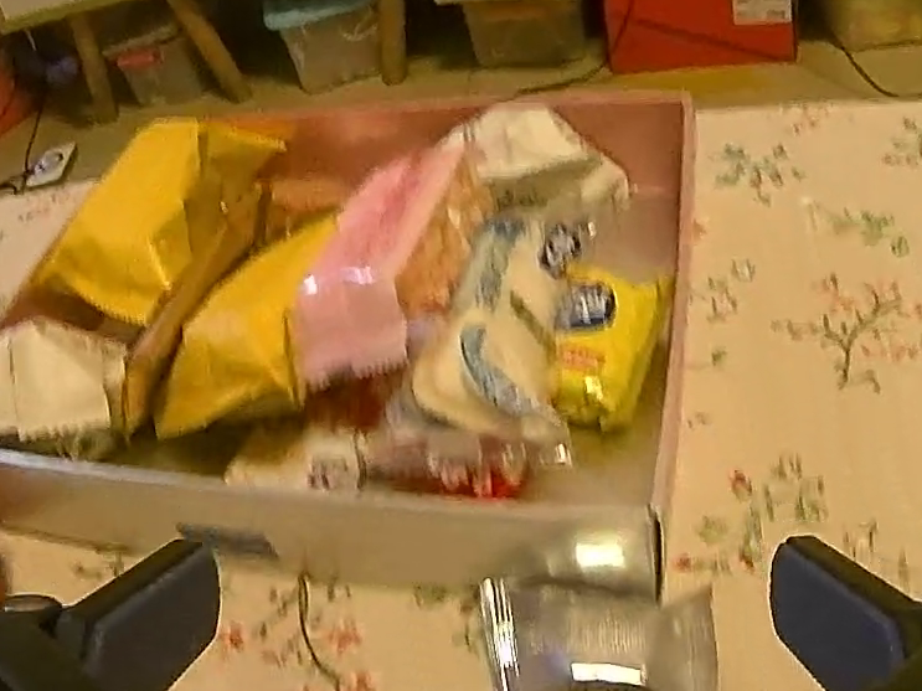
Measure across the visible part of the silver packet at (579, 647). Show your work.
Actual span ≈ 6.0 cm
Opposite edges: (485, 654), (714, 638)
Span in pixels = √((714 − 485)² + (654 − 638)²) = 230 px
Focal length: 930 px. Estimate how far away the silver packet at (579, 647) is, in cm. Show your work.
Depth = focal length × actual span / span in pixels = 930 × 6.0 / 230 = 24.3 cm
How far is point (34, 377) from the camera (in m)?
0.277
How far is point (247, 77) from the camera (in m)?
1.214
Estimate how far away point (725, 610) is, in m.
0.246
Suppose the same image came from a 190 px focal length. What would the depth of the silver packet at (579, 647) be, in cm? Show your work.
Depth = focal length × actual span / span in pixels = 190 × 6.0 / 230 = 5.0 cm
